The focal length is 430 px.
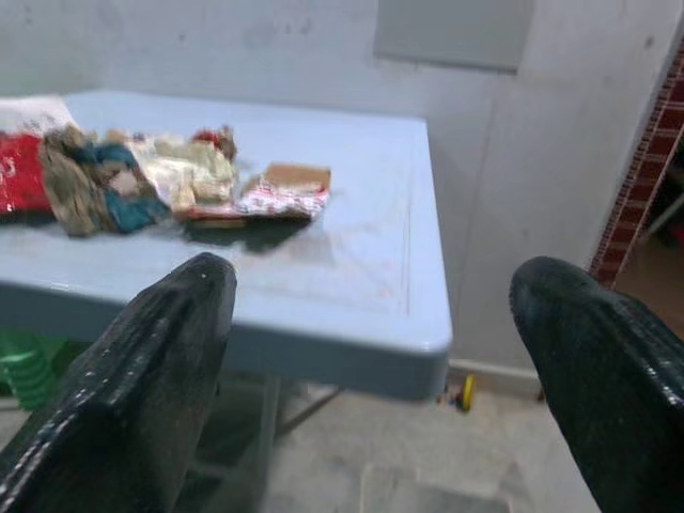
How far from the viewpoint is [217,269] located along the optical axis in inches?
3.68

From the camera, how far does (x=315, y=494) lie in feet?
3.122

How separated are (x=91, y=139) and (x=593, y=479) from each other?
39.9 centimetres

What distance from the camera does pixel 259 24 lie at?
92.6 cm

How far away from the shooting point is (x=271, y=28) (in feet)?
3.036

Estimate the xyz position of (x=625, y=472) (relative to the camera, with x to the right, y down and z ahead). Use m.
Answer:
(0.044, 0.034, 0.067)

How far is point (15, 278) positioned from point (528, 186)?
3.182ft

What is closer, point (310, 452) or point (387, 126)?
point (387, 126)

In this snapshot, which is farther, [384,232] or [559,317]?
[384,232]

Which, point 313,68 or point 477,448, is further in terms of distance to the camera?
point 477,448

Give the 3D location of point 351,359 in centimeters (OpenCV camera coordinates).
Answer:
(0.5, 6.6, 26.5)

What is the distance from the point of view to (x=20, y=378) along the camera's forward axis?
3.373ft

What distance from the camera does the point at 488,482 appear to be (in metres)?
1.003

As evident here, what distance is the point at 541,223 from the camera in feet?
3.354

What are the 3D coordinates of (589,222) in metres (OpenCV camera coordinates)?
(0.578, -0.069, 1.004)

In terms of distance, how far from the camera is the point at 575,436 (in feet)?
0.258

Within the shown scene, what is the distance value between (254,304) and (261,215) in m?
0.101

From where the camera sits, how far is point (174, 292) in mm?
75

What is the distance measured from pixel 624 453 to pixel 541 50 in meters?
0.989

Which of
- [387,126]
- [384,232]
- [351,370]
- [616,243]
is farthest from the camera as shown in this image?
[616,243]

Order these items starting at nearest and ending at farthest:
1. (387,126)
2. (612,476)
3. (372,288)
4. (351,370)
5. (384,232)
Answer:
(612,476)
(351,370)
(372,288)
(384,232)
(387,126)

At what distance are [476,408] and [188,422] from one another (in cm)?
126.4

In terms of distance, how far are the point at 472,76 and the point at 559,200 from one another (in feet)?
1.147
